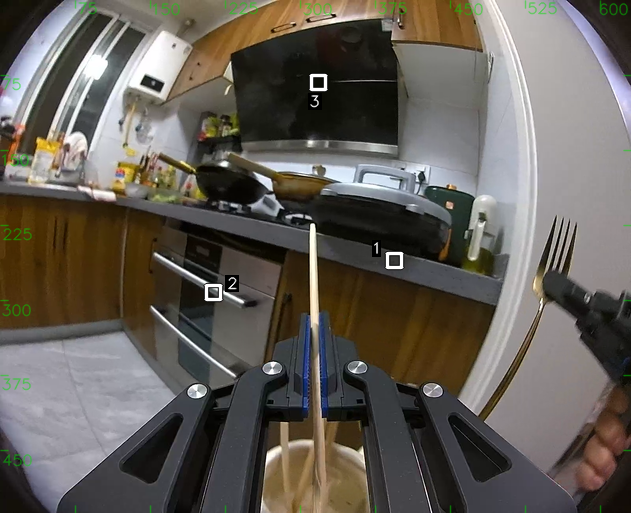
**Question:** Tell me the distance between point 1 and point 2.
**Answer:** around 43.8 centimetres

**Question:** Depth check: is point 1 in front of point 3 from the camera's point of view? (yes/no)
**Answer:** yes

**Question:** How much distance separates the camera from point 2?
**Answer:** around 57.5 centimetres

